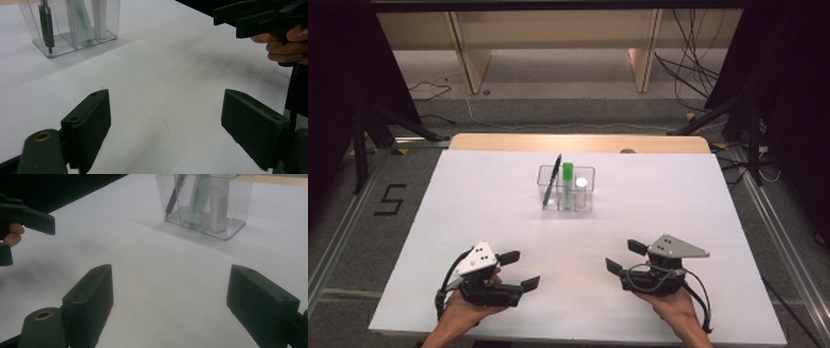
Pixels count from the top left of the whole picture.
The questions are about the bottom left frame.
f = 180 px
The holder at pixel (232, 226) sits 248 mm from the camera.
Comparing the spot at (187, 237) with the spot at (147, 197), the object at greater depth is the spot at (147, 197).
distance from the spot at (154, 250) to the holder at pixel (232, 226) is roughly 114 mm
